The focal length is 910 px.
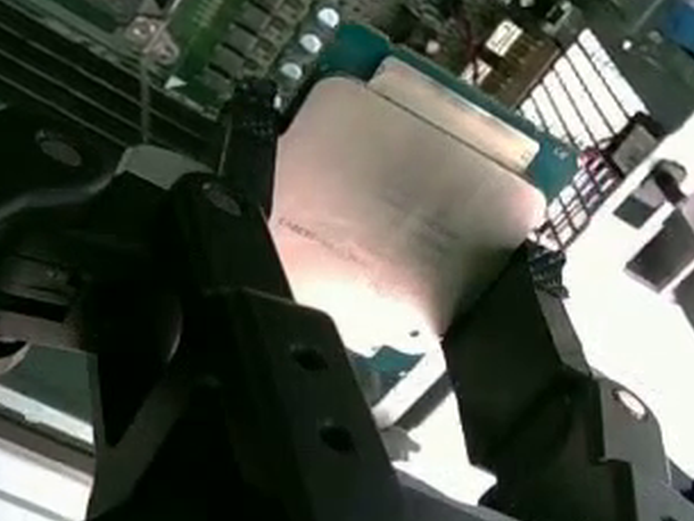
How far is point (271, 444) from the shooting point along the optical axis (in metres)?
0.074

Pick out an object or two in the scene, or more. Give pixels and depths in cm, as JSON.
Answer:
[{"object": "silver cpu", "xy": [410, 201], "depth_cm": 14.5}]

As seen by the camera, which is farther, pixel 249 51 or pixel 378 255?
pixel 249 51

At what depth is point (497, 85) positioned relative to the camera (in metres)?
0.351

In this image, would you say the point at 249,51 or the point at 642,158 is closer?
the point at 642,158

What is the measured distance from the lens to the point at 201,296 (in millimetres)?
92

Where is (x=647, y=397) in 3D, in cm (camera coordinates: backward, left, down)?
(-49.6, -16.3, 7.4)

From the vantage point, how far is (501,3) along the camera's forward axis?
1.131 ft

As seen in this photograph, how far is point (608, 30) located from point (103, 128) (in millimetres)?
201

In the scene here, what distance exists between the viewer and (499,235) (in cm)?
14.7

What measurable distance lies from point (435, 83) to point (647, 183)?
0.105 m

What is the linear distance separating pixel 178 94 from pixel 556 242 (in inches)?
7.37

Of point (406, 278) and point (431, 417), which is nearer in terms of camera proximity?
point (406, 278)

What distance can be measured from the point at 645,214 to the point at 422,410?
0.315ft

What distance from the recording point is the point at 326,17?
0.343 metres

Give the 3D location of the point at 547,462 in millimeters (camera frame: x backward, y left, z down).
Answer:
(-118, -26, 26)

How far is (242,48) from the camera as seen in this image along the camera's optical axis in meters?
0.354

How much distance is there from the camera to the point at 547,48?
13.12 inches
